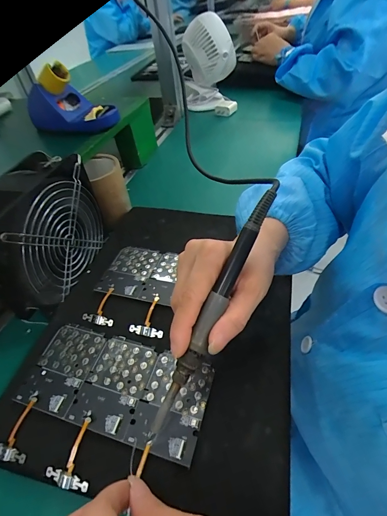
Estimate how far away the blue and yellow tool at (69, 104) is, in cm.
46.9
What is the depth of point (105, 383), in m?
0.255
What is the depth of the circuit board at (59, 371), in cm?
27.1
